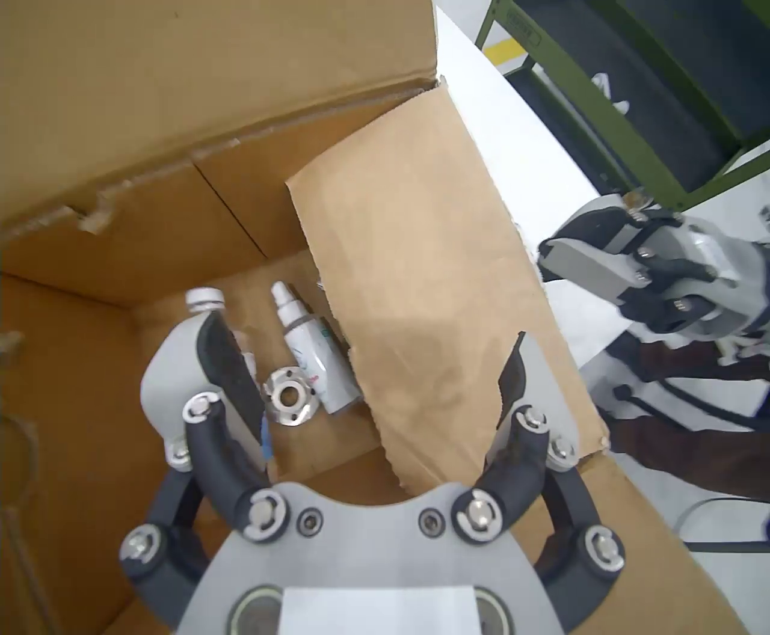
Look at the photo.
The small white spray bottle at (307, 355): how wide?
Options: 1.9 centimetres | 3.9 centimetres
3.9 centimetres
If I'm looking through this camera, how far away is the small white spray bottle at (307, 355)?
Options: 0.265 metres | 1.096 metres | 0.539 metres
0.265 metres
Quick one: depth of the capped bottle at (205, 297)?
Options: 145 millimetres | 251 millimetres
251 millimetres
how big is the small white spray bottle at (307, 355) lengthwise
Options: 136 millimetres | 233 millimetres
136 millimetres
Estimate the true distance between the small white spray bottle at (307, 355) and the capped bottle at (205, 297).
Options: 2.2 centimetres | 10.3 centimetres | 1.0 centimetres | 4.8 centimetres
10.3 centimetres
